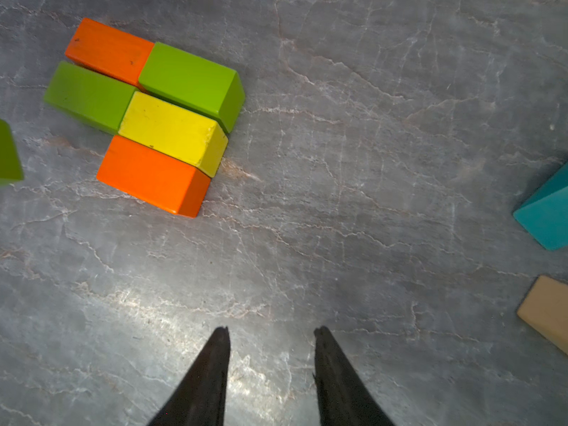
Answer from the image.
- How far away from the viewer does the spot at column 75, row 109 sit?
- 14.9 cm
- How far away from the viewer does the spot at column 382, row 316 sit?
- 16.0 cm
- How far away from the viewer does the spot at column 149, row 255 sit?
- 16.6 cm
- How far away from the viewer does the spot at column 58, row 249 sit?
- 16.7 cm
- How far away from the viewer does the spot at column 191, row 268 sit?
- 16.5 cm
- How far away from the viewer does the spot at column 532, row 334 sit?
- 15.9 cm
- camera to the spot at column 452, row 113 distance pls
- 17.6 cm
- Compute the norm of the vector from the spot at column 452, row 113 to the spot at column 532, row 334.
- 14.1 cm
